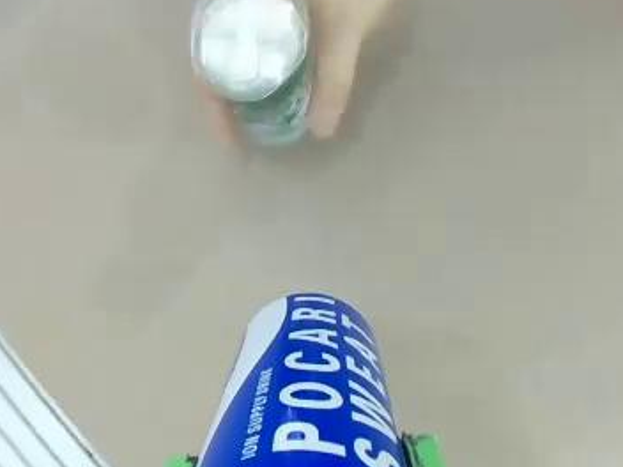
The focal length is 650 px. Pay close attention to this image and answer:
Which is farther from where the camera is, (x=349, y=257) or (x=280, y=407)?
(x=349, y=257)

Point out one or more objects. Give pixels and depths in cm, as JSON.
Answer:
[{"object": "blue Pocari Sweat can", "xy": [310, 398], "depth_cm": 14.7}]

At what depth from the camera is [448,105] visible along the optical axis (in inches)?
16.51

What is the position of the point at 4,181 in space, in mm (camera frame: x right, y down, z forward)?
(-246, -45, 479)

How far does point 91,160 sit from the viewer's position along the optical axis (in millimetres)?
464

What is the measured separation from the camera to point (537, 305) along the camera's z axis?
1.311 ft

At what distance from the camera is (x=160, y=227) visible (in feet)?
1.475

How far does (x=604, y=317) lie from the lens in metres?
0.391

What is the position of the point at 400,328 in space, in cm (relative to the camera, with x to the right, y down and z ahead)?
(5.8, 6.1, 41.4)

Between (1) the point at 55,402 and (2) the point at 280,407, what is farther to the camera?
(1) the point at 55,402

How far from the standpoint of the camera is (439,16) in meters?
0.425

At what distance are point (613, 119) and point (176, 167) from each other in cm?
30.5

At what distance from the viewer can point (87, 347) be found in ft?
1.482

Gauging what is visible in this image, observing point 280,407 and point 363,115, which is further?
point 363,115

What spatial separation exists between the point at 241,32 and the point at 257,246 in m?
0.183

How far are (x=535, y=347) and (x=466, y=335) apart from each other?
0.153ft

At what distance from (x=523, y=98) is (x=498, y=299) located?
0.135 m

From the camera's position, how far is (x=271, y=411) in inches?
5.60
